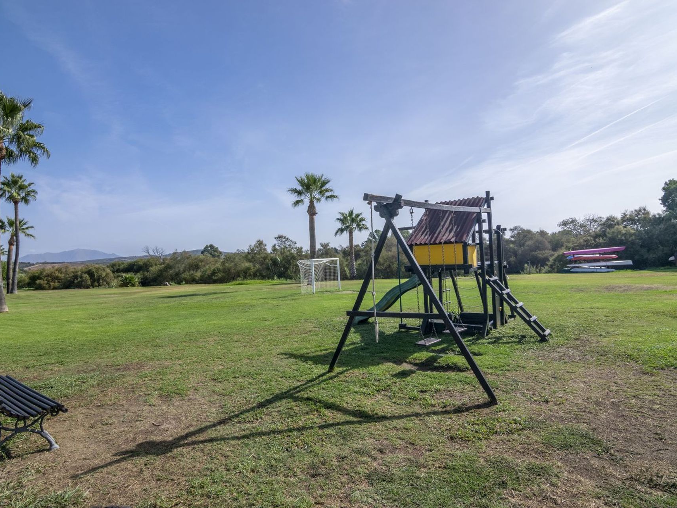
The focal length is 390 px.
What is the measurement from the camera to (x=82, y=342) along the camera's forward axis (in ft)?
32.1

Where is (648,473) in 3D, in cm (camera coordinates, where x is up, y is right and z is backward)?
(-168, 237, -308)

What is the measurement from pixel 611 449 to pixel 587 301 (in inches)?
453

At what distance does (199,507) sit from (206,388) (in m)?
2.94

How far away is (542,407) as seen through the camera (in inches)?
175

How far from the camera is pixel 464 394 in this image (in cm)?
494

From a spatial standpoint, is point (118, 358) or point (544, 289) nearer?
point (118, 358)

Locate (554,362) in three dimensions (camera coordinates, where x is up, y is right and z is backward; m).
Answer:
(-1.71, 3.39, -6.28)

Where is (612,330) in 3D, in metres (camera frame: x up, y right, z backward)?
(-1.60, 5.69, -8.37)

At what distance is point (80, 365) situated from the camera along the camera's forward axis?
735cm

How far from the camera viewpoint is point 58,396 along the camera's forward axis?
217 inches

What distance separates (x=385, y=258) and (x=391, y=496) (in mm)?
40421

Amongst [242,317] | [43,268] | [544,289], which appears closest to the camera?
[242,317]

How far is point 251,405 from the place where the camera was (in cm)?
481

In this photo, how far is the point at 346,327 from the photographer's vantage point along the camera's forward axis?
19.0 ft

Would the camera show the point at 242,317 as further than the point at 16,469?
Yes

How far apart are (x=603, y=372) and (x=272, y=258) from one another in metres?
41.2

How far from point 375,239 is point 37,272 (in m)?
56.1

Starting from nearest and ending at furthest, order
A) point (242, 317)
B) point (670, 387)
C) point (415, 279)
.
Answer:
point (670, 387) → point (415, 279) → point (242, 317)

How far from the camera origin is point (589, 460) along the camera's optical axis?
3.28 meters

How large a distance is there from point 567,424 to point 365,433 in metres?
2.01

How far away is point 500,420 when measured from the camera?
4120 millimetres

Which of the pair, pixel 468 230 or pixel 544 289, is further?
pixel 544 289
